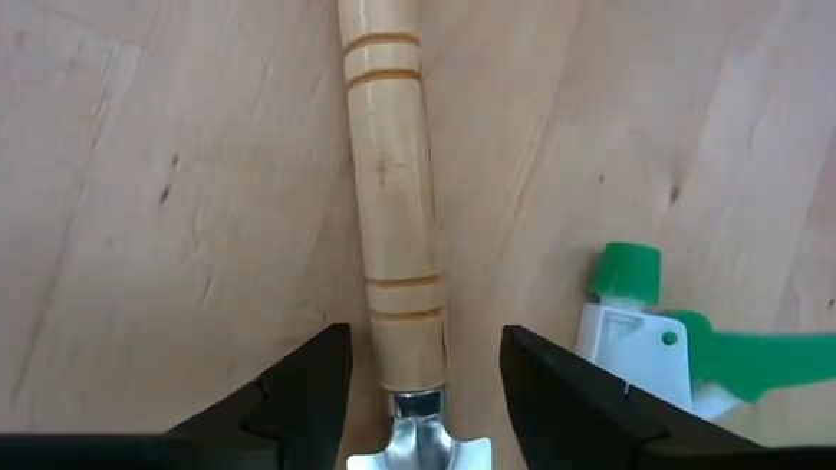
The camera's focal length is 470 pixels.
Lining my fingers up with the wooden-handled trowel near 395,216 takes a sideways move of 0.3 inches left.
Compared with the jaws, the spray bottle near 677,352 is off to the right.
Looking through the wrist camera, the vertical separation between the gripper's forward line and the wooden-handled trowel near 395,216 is 1.2 inches up.
